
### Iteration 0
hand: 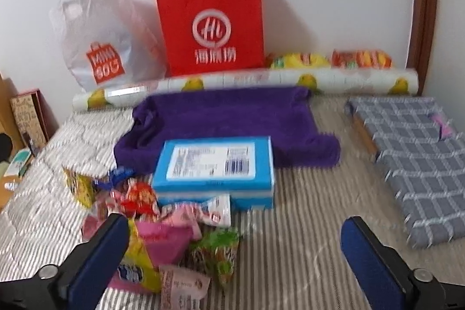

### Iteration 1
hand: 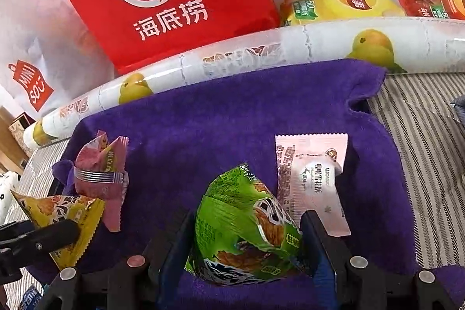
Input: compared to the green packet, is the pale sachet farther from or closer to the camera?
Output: Farther
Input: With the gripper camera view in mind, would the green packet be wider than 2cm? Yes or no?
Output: Yes
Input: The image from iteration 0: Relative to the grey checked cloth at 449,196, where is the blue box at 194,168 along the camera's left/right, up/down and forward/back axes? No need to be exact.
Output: Left: 38cm, then up: 5cm, then forward: 4cm
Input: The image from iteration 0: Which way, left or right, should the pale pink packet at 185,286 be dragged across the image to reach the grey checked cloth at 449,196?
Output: Right
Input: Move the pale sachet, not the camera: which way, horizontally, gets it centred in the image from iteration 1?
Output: Left
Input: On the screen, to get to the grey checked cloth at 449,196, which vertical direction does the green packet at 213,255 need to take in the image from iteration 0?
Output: Up
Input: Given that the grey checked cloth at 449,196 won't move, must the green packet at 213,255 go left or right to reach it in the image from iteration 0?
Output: Right
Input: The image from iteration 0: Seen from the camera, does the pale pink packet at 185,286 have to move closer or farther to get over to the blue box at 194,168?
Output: Farther
